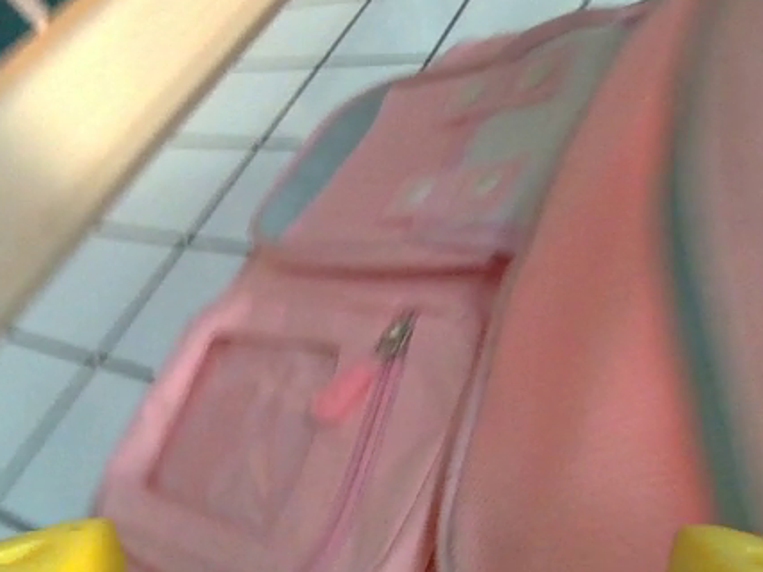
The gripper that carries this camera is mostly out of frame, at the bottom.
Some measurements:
> In which direction and by how much should the end effector translate sideways to align with the side pocket at (299, 463)?
[A] right: 3cm
[B] left: 3cm
[B]
> Teleop check — nudging the hand 30cm forward, would it still be short of the side pocket at (299, 463)?
[A] No
[B] Yes
[A]
